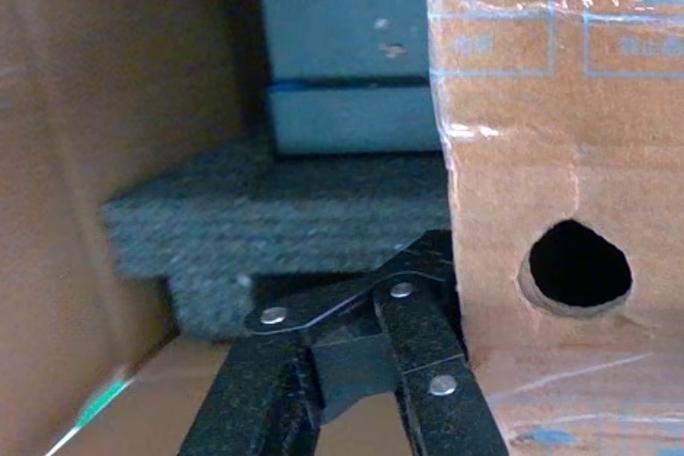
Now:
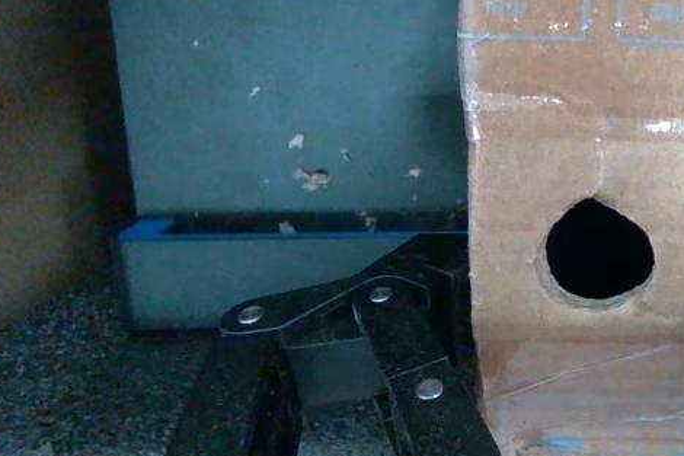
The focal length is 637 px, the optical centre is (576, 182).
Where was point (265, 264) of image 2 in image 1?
[361, 109]
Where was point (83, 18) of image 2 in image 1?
out of view
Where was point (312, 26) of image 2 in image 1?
out of view
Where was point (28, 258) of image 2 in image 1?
[200, 113]
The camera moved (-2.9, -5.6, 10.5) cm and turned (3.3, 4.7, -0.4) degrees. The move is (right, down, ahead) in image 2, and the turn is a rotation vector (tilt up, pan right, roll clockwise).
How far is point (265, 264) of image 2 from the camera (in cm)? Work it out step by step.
Match in image 1: (361, 109)
Lens distortion: small
Without the rotation = (361, 109) rotated by (-3.3, -4.7, 0.4) degrees = (303, 143)
Parallax in y = 143 − 264 = -121 px
Pixels from centre = 143 − 182 = -39 px
Depth = (focal length × move down − pixels from centre × move ahead) ÷ parallax = (637 × (-5.6) − (-39) × 10.5) ÷ (-121) = (-3567.2 − (-409.5)) ÷ (-121) = -3157.7 ÷ (-121) = 26.1 cm
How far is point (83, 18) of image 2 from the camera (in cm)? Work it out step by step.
Match in image 1: out of view, so can't triangulate
Depth by eye ≈ 29.6 cm
